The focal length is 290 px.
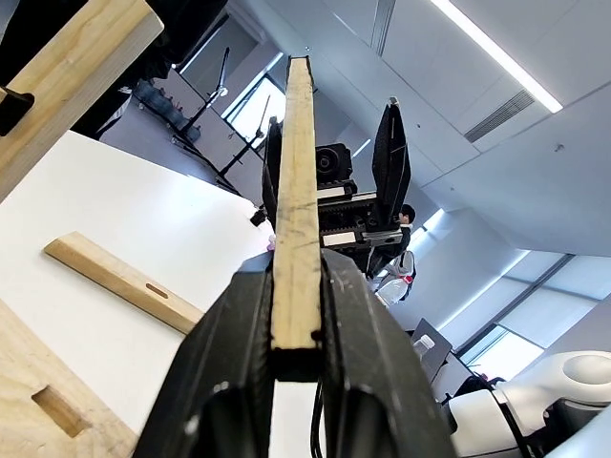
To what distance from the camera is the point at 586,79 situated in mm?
1703

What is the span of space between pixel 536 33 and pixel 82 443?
2611mm

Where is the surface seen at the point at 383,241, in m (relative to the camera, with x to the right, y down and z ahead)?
(0.055, -0.001, 0.202)

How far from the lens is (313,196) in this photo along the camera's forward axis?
0.097 metres

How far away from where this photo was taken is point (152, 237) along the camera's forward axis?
18.86 inches

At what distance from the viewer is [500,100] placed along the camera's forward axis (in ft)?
7.881

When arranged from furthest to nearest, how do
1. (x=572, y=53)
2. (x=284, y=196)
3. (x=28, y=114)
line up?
(x=572, y=53), (x=28, y=114), (x=284, y=196)

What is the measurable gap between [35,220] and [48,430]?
0.804ft

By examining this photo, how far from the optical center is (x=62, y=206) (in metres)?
0.361

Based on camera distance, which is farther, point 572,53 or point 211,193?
point 572,53

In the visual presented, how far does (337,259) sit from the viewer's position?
8.1 cm

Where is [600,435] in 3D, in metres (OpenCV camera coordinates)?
(0.251, 0.162, 0.237)

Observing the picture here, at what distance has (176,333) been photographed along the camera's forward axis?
0.351m

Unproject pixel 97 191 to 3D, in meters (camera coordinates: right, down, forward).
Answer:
(-0.323, -0.082, 0.453)

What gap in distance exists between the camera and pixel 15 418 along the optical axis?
6.04 inches

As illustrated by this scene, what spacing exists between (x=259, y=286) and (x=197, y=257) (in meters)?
0.526

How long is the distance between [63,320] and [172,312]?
10.8 centimetres

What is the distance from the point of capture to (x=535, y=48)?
181.7 centimetres

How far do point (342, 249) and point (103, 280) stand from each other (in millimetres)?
269

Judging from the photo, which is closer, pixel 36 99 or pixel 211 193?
pixel 36 99

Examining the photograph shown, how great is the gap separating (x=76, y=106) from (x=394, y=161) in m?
0.205

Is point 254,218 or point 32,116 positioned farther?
point 254,218

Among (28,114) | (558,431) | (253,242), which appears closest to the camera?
(28,114)
